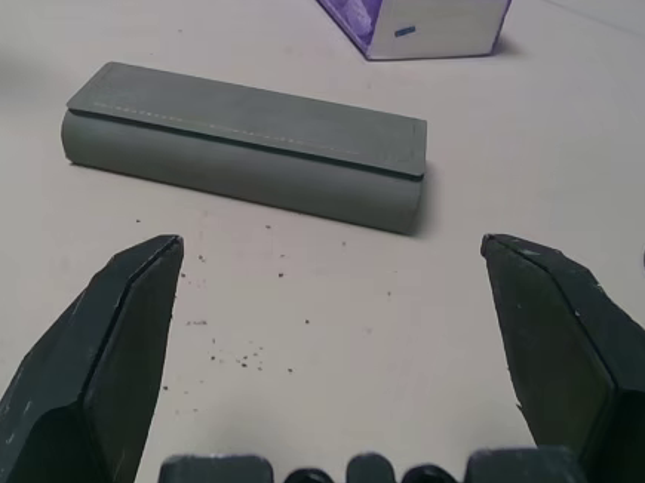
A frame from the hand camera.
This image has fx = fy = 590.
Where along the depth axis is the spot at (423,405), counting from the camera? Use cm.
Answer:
18.5 cm
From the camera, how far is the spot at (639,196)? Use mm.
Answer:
297 mm
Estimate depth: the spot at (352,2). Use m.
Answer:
0.369 m
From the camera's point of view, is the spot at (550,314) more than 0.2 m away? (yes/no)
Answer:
No
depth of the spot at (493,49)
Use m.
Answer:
0.411 m
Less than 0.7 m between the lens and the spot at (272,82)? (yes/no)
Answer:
Yes
